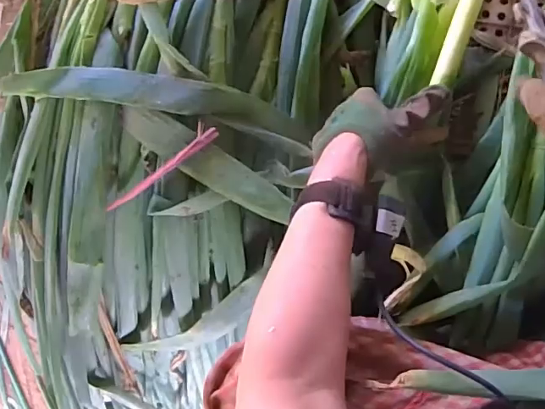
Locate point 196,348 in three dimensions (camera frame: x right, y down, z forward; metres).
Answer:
(-0.108, 0.180, 0.656)

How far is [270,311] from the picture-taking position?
366mm

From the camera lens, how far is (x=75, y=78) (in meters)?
0.562

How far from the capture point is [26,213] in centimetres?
67.0

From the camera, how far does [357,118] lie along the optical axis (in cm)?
47.0

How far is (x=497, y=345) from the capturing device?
49.1cm

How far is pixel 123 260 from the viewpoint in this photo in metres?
0.621

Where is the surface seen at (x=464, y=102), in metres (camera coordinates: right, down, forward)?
(0.206, -0.111, 0.530)

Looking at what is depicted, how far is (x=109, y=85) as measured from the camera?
1.812ft

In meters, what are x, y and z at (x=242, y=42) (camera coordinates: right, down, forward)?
(-0.043, -0.182, 0.588)

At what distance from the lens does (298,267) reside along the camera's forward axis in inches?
15.06

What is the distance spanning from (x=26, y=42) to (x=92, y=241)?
28.3 centimetres

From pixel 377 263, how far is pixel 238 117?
222 mm

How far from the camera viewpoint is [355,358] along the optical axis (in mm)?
434
